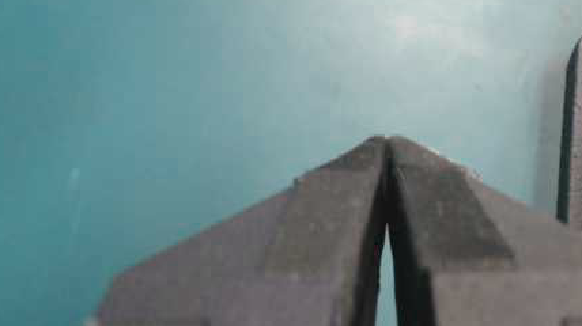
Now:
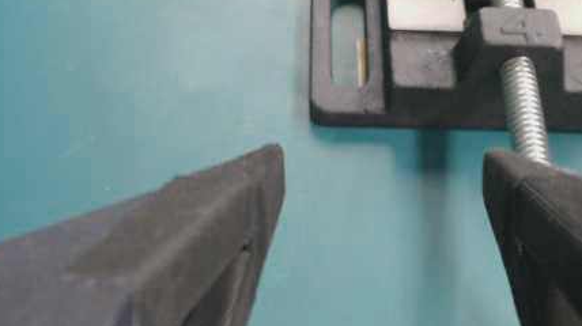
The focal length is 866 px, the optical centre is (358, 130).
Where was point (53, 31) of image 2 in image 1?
out of view
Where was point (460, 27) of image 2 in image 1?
out of view
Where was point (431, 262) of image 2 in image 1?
out of view
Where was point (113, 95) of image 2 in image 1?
out of view
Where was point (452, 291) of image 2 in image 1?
out of view
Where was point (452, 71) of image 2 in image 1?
out of view
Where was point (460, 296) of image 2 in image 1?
out of view
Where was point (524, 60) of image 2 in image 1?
out of view
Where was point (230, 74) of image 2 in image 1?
out of view
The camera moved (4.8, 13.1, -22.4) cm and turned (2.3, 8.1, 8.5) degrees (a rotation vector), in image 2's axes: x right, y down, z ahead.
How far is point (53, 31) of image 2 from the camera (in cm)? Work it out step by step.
Match in image 1: out of view, so can't triangulate
Depth ≈ 39.2 cm
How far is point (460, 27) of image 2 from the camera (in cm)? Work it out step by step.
Match in image 1: out of view, so can't triangulate
Depth ≈ 36.9 cm
